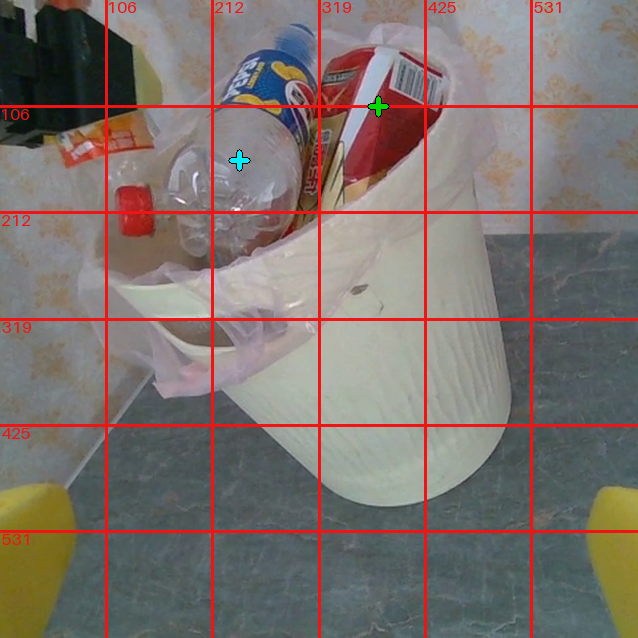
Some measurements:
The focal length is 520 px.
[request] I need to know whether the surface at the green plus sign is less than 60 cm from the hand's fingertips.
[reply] Yes.
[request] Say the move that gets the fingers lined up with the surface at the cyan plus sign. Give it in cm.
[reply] 4.2 cm left / 3.2 cm up.
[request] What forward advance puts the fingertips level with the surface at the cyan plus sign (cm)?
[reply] ~17.8 cm.
